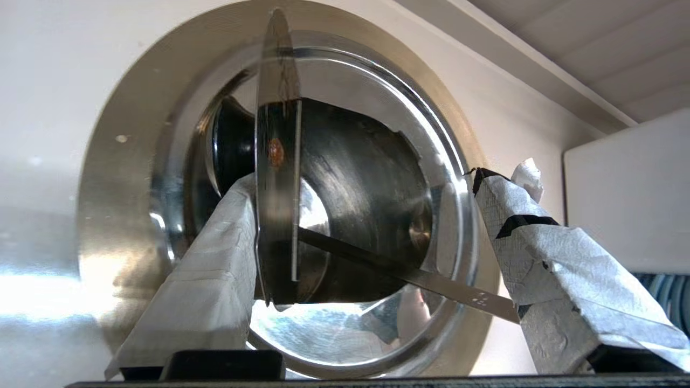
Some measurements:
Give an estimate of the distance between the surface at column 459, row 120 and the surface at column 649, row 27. 18.6 centimetres.
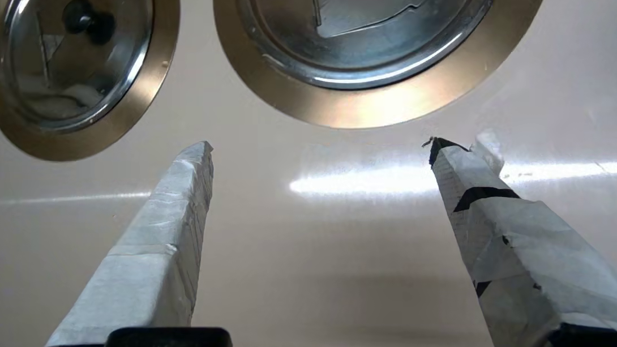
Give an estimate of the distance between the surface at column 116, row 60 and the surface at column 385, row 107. 29.9 centimetres.
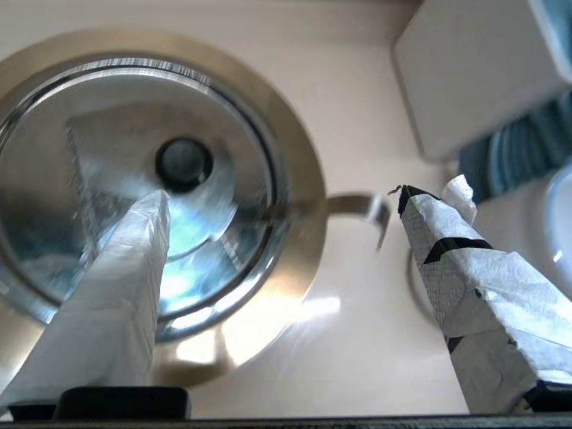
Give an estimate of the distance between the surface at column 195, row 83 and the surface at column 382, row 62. 18.3 centimetres.
